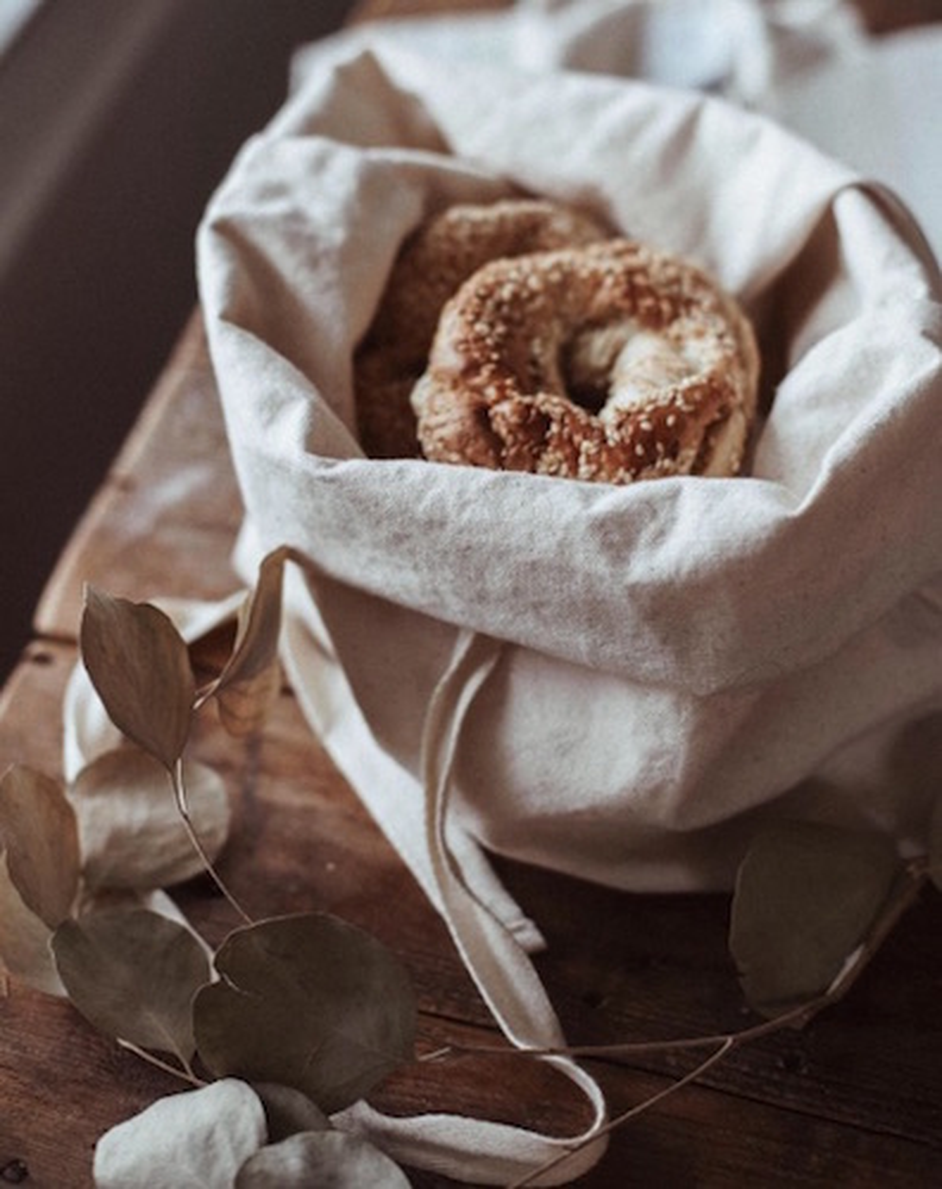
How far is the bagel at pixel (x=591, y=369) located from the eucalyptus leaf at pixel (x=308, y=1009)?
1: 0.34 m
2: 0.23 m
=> 2
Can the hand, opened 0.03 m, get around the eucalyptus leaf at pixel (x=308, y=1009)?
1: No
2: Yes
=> 1
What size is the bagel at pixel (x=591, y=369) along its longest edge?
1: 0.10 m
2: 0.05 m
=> 1
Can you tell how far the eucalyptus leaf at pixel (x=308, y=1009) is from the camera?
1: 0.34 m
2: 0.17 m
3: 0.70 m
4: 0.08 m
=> 3
